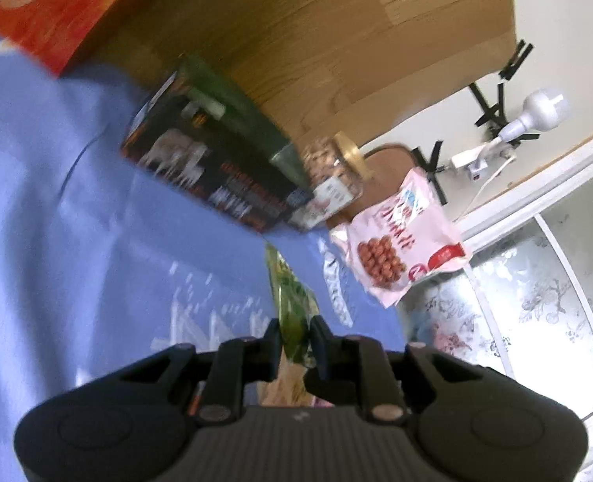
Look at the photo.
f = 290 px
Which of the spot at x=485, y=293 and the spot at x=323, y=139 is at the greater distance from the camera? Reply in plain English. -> The farther one is the spot at x=485, y=293.
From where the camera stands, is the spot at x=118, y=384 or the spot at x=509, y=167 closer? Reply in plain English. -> The spot at x=118, y=384 is nearer.
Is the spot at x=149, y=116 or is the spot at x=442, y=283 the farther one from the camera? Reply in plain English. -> the spot at x=442, y=283
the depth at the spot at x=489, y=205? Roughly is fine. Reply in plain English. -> The depth is 682 mm.
